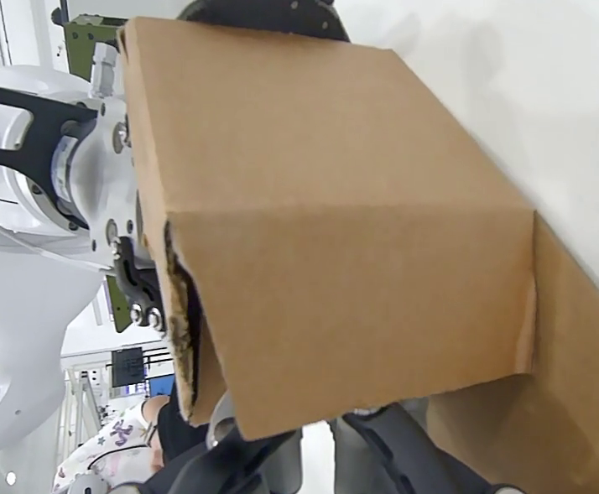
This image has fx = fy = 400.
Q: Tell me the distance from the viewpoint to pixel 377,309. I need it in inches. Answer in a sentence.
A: The depth of pixel 377,309 is 3 in.
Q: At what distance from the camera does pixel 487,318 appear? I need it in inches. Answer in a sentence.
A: By my estimate, pixel 487,318 is 3 in from the camera.
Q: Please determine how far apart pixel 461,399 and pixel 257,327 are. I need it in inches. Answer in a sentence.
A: distance from pixel 461,399 to pixel 257,327 is roughly 3 in
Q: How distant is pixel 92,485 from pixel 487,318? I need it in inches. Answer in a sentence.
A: The actual distance between pixel 487,318 and pixel 92,485 is close to 40 in.
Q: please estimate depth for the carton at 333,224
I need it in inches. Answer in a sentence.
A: Seen from the camera, the carton at 333,224 lies at a depth of 3 in.
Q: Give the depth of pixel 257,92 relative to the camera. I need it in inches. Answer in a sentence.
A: The camera's distance to pixel 257,92 comes out to 4 in.
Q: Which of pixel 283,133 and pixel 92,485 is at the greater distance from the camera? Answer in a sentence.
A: Comparing how far pixel 283,133 and pixel 92,485 are from the camera, the farther is pixel 92,485.
